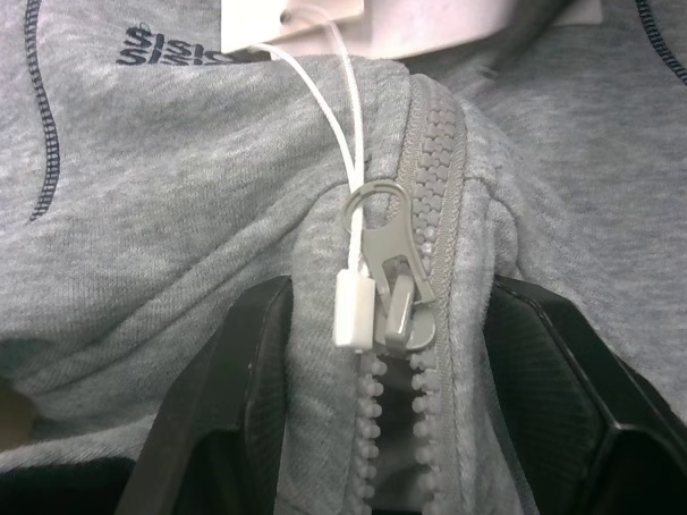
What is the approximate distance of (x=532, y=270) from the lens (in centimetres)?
10.2

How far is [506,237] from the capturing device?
0.320 feet

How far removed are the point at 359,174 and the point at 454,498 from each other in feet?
0.211

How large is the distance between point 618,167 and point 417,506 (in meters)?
0.090

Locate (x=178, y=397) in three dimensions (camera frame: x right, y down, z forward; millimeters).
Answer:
(-24, 20, 64)

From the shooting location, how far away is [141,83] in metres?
0.114

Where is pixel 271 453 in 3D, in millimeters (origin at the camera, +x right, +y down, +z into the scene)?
(-11, 31, 70)

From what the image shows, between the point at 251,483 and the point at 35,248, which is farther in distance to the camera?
the point at 35,248

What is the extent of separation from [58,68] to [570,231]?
13.9cm

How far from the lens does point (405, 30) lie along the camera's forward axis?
125 mm

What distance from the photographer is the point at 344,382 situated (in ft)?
0.264

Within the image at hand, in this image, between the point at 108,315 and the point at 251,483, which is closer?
the point at 251,483

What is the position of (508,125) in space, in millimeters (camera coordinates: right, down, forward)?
(43, -35, 117)

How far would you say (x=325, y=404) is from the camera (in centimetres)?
8.1

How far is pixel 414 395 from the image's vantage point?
78mm

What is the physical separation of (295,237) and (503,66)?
7.6 cm

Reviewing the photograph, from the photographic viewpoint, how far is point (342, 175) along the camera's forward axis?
101 mm

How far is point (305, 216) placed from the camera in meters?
0.102

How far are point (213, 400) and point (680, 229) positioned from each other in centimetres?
11.2

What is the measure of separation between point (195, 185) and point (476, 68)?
0.081 meters

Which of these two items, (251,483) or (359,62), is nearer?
(251,483)
